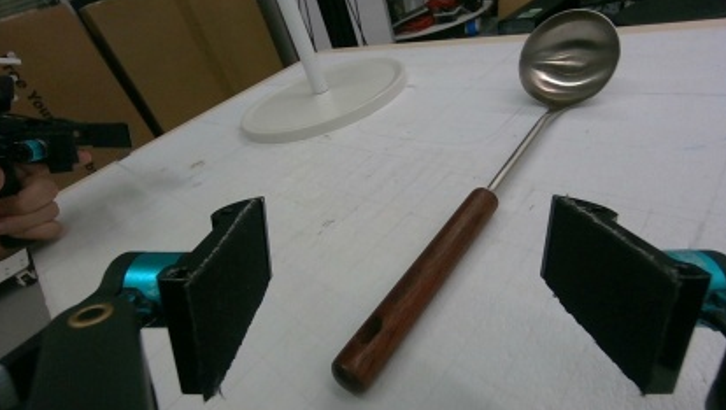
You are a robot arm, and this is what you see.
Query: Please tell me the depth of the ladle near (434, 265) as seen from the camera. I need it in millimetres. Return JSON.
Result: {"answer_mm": 180}
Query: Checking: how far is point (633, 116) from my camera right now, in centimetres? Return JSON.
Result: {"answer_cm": 25}
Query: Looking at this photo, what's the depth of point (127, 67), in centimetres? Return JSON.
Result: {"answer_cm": 173}
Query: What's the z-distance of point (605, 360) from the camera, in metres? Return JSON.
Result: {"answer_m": 0.13}
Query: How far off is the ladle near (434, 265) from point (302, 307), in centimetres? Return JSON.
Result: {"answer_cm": 7}
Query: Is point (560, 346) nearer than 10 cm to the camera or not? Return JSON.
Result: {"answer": false}
